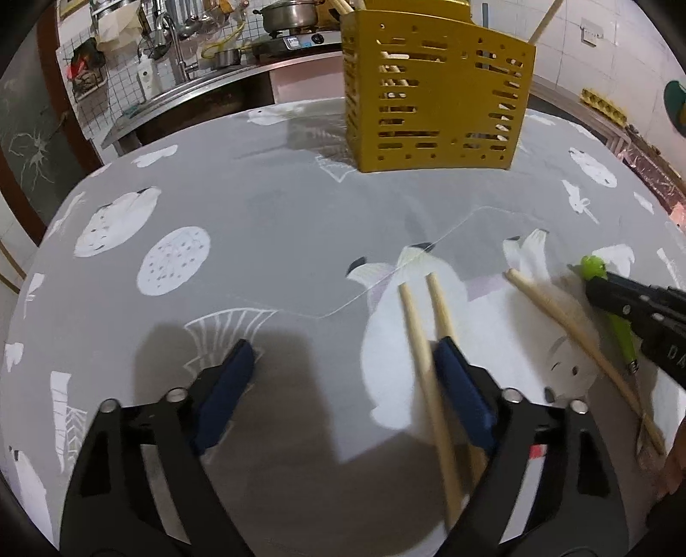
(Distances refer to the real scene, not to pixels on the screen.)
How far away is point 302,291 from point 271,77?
3.118ft

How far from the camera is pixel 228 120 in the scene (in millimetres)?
291

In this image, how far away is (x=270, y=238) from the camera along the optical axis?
0.527 feet

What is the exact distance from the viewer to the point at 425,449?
0.287 ft

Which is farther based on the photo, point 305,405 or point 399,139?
point 399,139

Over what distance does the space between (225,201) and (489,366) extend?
8.05 inches

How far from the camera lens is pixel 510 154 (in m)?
0.196

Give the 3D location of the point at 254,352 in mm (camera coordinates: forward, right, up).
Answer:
(116, -41, -37)

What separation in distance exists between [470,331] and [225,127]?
34.4 centimetres

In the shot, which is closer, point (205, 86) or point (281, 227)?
point (281, 227)

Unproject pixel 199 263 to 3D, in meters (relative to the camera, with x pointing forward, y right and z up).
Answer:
(0.151, -0.091, 0.006)

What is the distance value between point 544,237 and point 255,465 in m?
0.223

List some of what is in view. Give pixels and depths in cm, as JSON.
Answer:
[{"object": "yellow slotted utensil holder", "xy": [434, 91], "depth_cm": 15.0}, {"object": "grey cloth", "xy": [278, 214], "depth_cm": 17.3}]

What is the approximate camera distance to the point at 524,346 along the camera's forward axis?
109mm

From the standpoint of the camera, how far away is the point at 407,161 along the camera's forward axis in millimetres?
198

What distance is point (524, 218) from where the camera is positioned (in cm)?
16.3

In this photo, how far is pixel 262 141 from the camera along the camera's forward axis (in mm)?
242

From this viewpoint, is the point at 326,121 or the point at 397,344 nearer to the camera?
the point at 397,344
